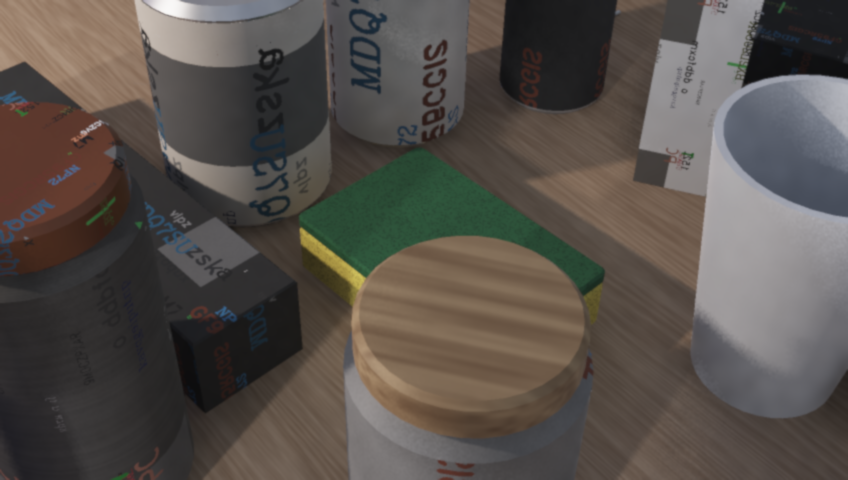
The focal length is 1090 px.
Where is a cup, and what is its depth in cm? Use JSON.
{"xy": [775, 248], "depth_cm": 34.5}
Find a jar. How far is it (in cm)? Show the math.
Location: (467, 366)
Opposite edges: (344, 358), (591, 358)
Apparent size = 591 - 344 = 247 px
Physical size ≈ 6.9 cm
Depth = focal length * physical size / apparent size = 1090 * 6.9 / 247 = 30.4 cm
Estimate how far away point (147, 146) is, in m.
0.518
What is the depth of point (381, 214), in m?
0.441
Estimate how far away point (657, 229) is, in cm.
48.2
